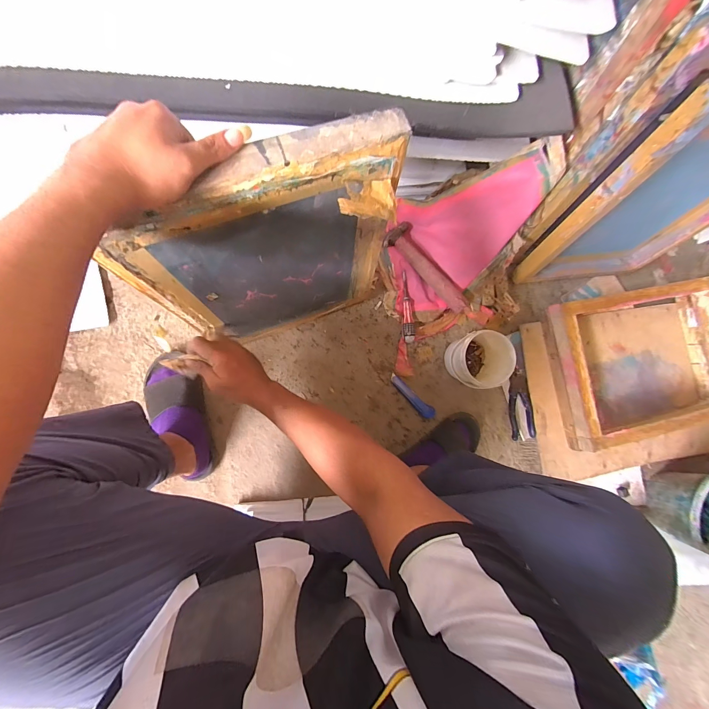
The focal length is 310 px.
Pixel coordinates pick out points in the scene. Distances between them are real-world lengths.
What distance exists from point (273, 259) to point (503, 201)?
20.03 inches

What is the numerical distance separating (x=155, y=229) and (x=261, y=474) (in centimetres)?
56.0

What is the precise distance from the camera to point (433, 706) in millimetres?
199

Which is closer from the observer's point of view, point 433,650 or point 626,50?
point 433,650

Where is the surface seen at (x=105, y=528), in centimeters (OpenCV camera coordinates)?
(-24.9, 17.4, 31.4)

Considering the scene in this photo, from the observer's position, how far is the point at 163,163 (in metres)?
0.264

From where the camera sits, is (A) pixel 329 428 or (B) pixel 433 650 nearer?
(B) pixel 433 650

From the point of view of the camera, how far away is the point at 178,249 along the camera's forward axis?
356 millimetres

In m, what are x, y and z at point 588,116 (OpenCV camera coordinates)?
(0.418, -0.427, 0.562)

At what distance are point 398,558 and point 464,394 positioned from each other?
54.9 centimetres

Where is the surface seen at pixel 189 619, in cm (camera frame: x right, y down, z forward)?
(-13.0, 21.0, 24.9)

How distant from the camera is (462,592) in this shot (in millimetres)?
260

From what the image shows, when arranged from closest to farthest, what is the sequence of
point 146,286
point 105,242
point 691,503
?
point 105,242
point 146,286
point 691,503

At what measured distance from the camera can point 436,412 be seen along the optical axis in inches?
32.23

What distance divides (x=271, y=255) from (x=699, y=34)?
2.002 feet

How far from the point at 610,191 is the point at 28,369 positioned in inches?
30.77

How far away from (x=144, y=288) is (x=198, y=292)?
0.071 meters

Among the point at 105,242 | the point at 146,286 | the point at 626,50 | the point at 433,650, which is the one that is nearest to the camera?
the point at 433,650

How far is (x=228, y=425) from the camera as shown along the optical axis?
713 millimetres

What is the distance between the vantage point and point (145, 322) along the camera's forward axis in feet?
2.296

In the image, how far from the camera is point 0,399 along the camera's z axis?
19.3 cm

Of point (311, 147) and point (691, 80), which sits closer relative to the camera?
point (311, 147)

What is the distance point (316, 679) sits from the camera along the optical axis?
24.5 centimetres
